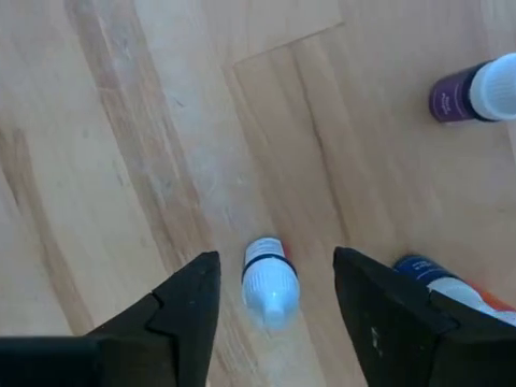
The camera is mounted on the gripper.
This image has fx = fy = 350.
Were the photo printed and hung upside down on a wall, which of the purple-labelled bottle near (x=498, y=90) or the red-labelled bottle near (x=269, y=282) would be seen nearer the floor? the purple-labelled bottle
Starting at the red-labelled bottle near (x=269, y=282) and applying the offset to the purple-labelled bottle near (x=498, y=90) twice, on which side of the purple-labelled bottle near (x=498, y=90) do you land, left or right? right
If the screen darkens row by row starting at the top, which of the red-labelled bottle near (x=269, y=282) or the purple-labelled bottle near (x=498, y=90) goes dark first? the purple-labelled bottle
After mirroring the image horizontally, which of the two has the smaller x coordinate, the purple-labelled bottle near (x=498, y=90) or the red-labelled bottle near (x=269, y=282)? the purple-labelled bottle
